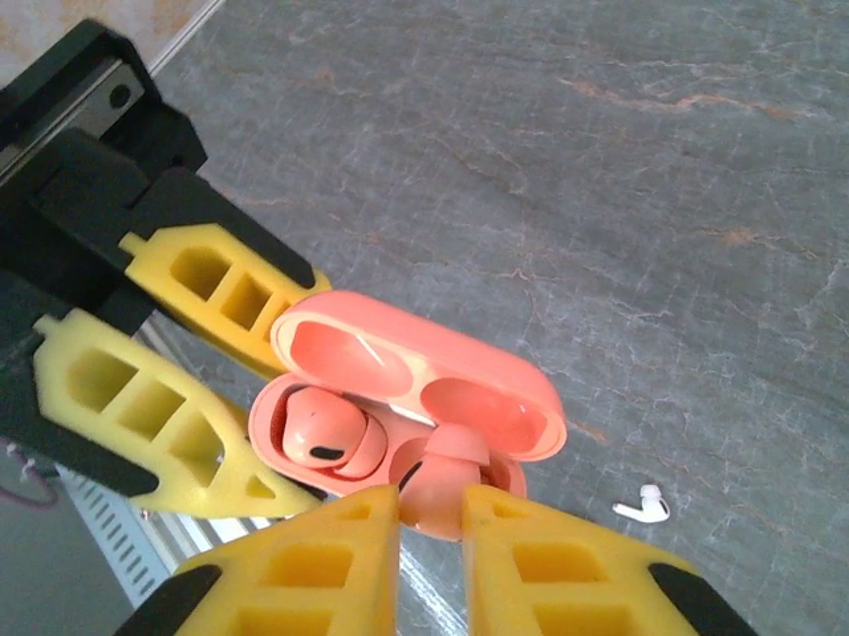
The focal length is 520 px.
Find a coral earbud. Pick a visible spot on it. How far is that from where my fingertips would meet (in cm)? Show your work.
Where the fingertips would meet: pixel (431, 508), depth ≈ 9.3 cm
Coral earbud: pixel (431, 486), depth ≈ 9.4 cm
Forward = object depth - fingertip depth = 9.4 - 9.3 = 0.1 cm
Right of the fingertips ≈ 0.0 cm
Down from the fingertips ≈ -0.4 cm
Straight-line distance = sqrt(forward^2 + right^2 + down^2) = sqrt(0.1^2 + 0.0^2 + (-0.4)^2) = 0.4 cm
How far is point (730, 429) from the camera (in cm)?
32.9
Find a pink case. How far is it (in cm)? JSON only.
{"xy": [346, 343], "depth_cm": 10.7}
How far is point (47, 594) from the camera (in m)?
0.433
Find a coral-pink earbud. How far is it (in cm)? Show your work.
Pixel: (328, 433)
Opposite edges: (285, 421), (386, 445)
Size in the image = sqrt((386 - 285)^2 + (445 - 421)^2) = 104 px
Physical size ≈ 2.1 cm
Depth = focal length * physical size / size in the image = 520 * 2.1 / 104 = 10.5 cm
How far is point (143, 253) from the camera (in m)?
0.109
